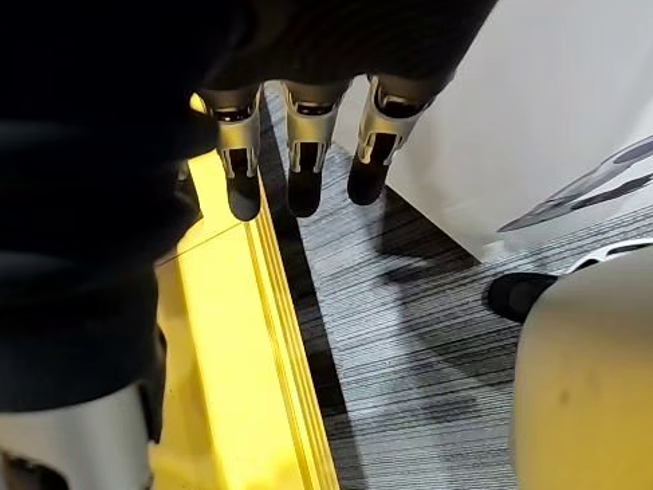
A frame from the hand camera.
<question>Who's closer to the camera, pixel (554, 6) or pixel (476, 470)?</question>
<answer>Pixel (554, 6)</answer>
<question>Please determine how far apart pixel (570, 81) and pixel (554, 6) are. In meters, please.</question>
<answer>Roughly 0.05 meters</answer>
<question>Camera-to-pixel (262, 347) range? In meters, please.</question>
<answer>Roughly 0.36 meters</answer>
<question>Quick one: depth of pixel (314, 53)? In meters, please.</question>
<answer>Roughly 0.06 meters</answer>
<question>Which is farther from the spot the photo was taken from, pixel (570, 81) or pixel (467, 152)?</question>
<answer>Pixel (467, 152)</answer>
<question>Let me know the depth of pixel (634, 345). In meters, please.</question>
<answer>Roughly 0.10 meters</answer>
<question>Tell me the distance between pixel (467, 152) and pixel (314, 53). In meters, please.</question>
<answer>Roughly 0.18 meters</answer>
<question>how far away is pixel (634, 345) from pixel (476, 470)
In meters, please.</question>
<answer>Roughly 0.52 meters</answer>
